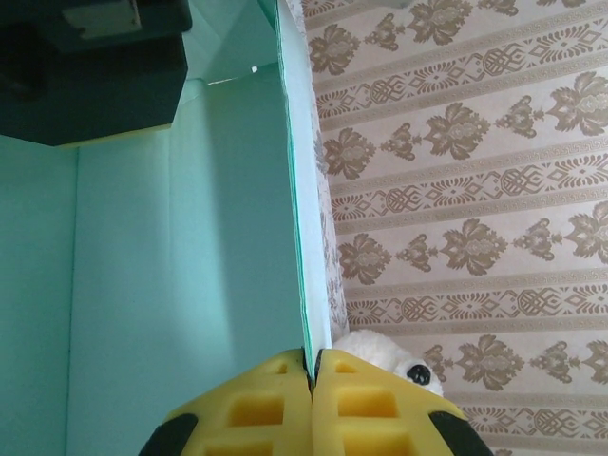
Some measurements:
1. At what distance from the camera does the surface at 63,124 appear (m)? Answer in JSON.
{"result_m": 0.098}
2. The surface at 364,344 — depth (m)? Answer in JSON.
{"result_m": 0.347}
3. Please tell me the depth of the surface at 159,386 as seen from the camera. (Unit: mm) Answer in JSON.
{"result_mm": 168}
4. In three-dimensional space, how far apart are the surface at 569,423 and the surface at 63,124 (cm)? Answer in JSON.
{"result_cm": 54.9}
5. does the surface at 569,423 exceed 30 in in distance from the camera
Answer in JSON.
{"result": false}
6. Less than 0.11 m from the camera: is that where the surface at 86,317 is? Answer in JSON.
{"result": false}
